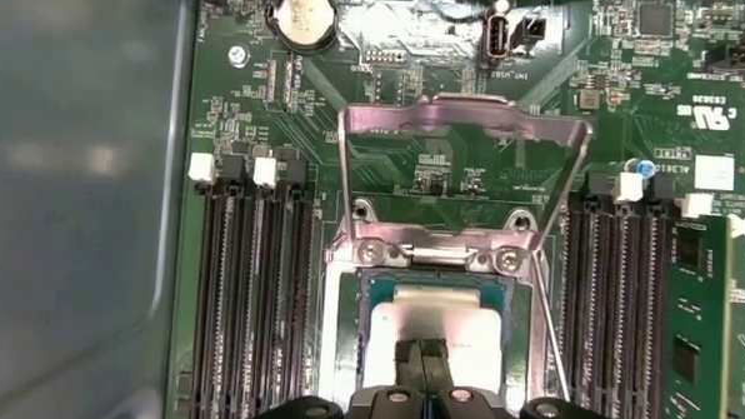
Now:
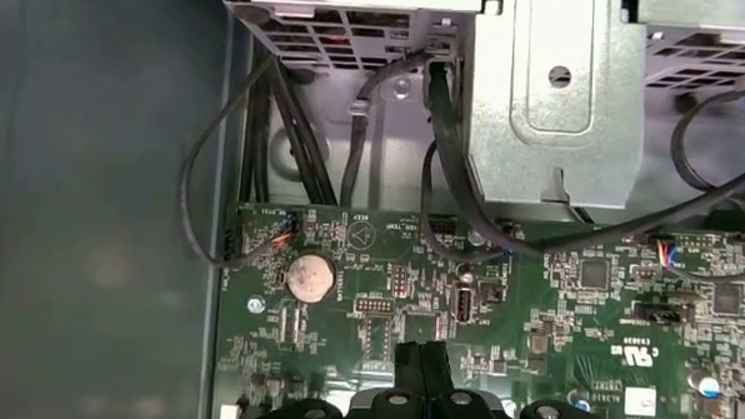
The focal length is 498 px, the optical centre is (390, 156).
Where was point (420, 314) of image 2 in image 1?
[441, 66]
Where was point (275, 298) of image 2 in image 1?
[263, 49]
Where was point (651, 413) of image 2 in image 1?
[728, 187]
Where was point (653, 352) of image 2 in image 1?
[729, 112]
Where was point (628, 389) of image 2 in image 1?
[699, 158]
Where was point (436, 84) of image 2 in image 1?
out of view
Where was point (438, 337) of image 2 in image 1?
[463, 92]
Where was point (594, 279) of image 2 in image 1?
[655, 25]
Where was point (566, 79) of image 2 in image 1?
out of view
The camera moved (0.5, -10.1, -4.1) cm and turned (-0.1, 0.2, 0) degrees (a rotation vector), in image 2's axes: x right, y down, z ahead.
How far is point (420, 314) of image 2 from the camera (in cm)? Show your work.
Match in image 1: (441, 66)
Lens distortion: small
Corrected for the turn = (441, 66) rotated by (0.1, -0.2, 0) degrees = (439, 65)
Parallax in y = 65 − 314 = -249 px
Pixels from centre = 65 − 156 = -91 px
Depth = (focal length × move down − pixels from centre × move ahead) ÷ parallax = (498 × (-10.1) − (-91) × (-4.1)) ÷ (-249) = (-5029.8 − 373.1) ÷ (-249) = -5402.9 ÷ (-249) = 21.7 cm
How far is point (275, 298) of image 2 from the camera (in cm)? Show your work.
Match in image 1: (263, 49)
Lens distortion: small
Corrected for the turn = (263, 49) rotated by (0.1, -0.2, 0) degrees = (261, 48)
Parallax in y = 48 − 298 = -250 px
Pixels from centre = 48 − 156 = -108 px
Depth = (focal length × move down − pixels from centre × move ahead) ÷ parallax = (498 × (-10.1) − (-108) × (-4.1)) ÷ (-250) = (-5029.8 − 442.8) ÷ (-250) = -5472.6 ÷ (-250) = 21.9 cm
